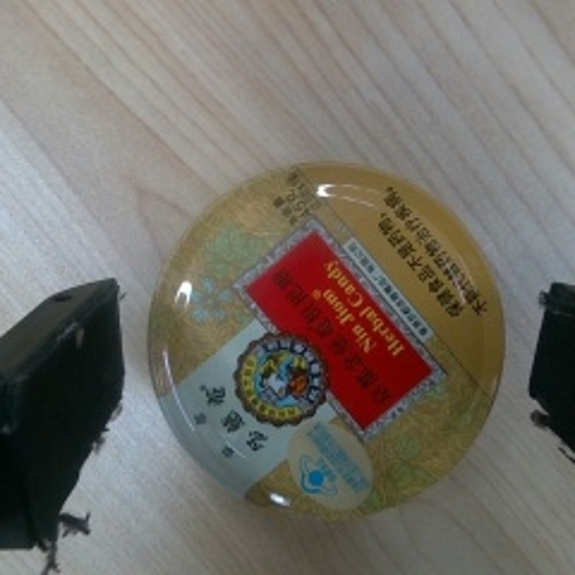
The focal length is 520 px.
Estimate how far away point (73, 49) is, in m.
0.122
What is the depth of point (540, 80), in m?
0.124
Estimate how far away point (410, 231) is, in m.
0.101
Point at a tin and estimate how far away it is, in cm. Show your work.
Location: (324, 336)
Edge pixels: (149, 341), (501, 341)
Apparent size = 501 - 149 = 352 px
Real size ≈ 6.9 cm
Distance from the camera = focal length × real size / apparent size = 520 × 6.9 / 352 = 10.2 cm
